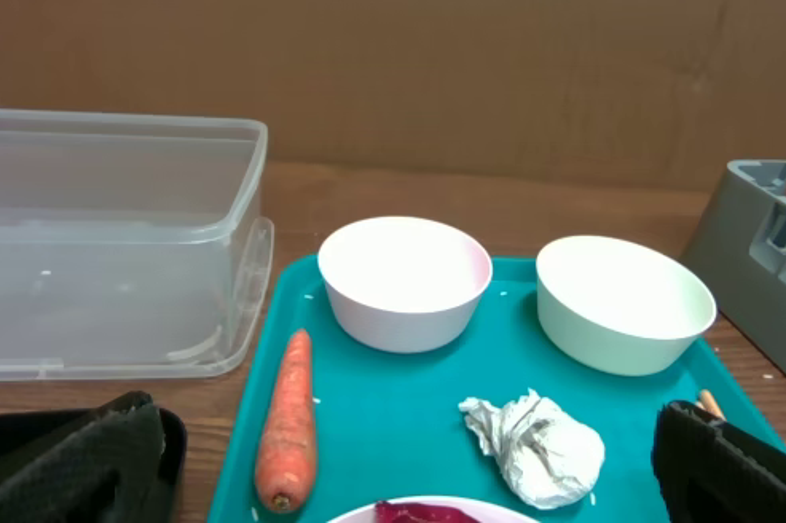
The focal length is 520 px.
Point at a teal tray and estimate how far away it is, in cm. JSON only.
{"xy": [399, 450], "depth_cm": 27.9}
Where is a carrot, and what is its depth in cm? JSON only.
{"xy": [286, 461], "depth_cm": 23.5}
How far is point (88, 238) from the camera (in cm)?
25.4
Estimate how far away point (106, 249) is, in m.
0.257
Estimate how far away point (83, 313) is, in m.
0.284
